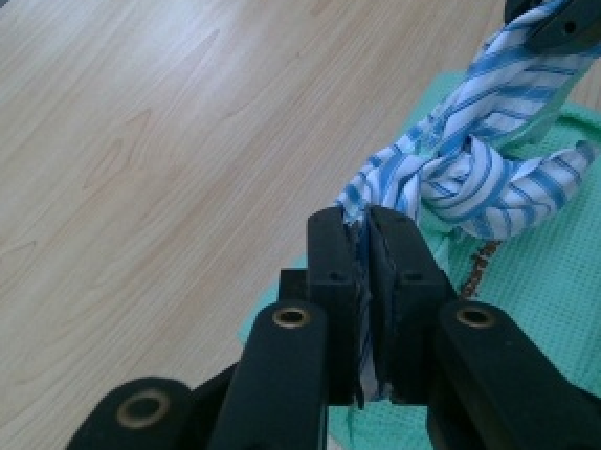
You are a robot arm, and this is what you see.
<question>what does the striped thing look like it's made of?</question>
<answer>woven fabric, maybe cotton</answer>
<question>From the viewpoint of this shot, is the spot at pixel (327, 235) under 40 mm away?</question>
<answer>no</answer>
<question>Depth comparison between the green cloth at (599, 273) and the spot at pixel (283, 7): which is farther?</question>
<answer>the spot at pixel (283, 7)</answer>
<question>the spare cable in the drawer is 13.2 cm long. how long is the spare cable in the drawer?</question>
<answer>the spare cable is 13.2 cm long.</answer>
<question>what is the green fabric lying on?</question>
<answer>it's lying on the light wood-grain surface.</answer>
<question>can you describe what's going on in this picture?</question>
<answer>a black gripper is holding a striped blue and white cloth that's been twisted and knotted. another black gripper part is at the top right, by the other end of the cloth. there's a green textured cloth below, all over a light wood-look surface.</answer>
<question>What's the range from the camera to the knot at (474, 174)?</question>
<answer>about 107 mm</answer>
